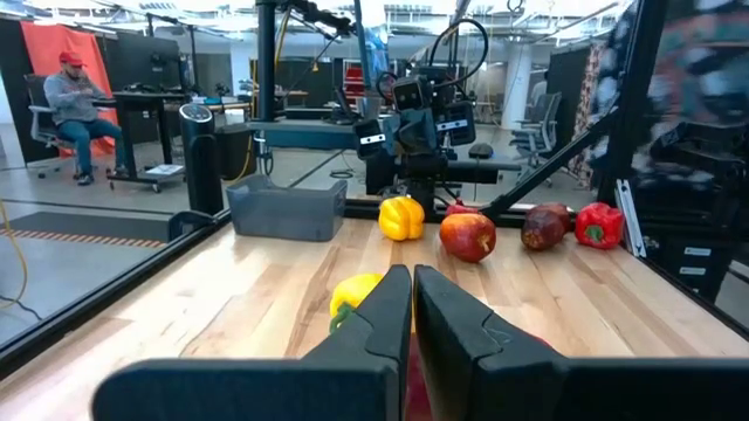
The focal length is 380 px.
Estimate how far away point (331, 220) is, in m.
0.638
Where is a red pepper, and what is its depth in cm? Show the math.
Pixel: (599, 221)
Endpoints: (597, 247), (601, 204)
Span in the image = sqrt((601 - 597)^2 + (247 - 204)^2) = 43 px
Real span ≈ 7.5 cm
Distance from the camera = focal length * real span / span in the image = 380 * 7.5 / 43 = 66.3 cm
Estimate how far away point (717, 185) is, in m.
0.717
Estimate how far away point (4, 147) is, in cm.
453.7
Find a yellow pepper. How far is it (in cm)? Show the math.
Pixel: (402, 212)
Endpoints: (379, 218), (424, 218)
Span in the image = 424 - 379 = 45 px
Real span ≈ 7.7 cm
Distance from the camera = focal length * real span / span in the image = 380 * 7.7 / 45 = 65.0 cm
